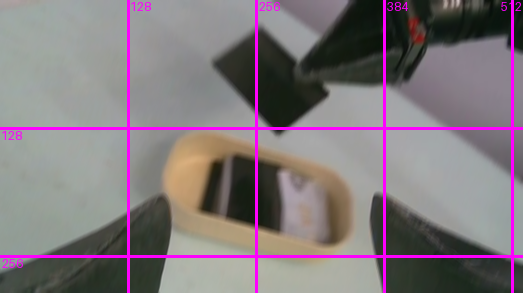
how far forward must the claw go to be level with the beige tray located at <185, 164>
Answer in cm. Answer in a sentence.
I'd say 17.5 cm.
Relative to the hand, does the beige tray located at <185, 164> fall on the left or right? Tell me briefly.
left
